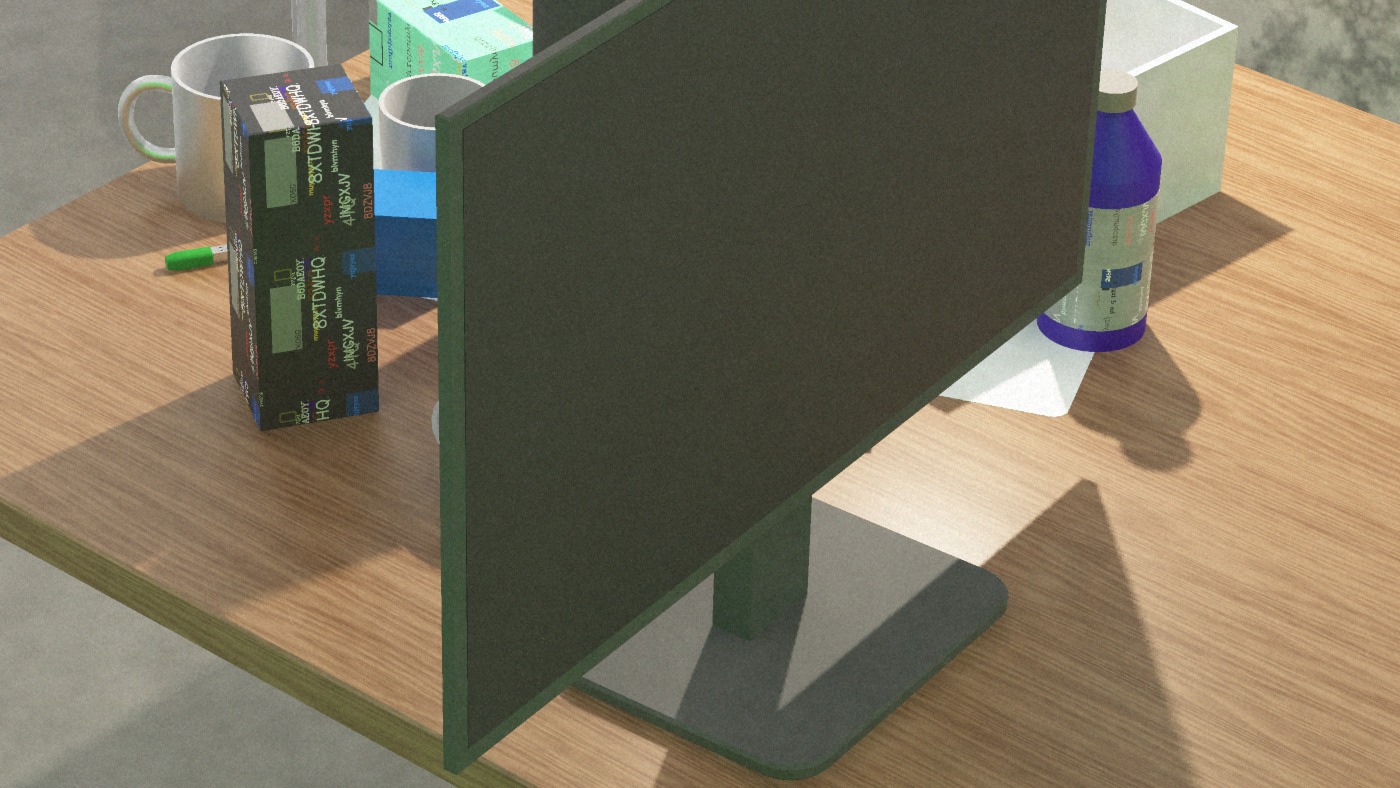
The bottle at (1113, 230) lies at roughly 7.9 ft from the camera.
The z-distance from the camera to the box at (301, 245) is 7.6 ft.
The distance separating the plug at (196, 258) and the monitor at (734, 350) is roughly 1.9 ft.
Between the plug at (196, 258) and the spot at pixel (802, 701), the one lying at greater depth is the plug at (196, 258).
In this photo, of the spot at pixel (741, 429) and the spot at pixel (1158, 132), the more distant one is the spot at pixel (1158, 132).
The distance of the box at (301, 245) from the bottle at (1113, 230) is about 1.6 ft.
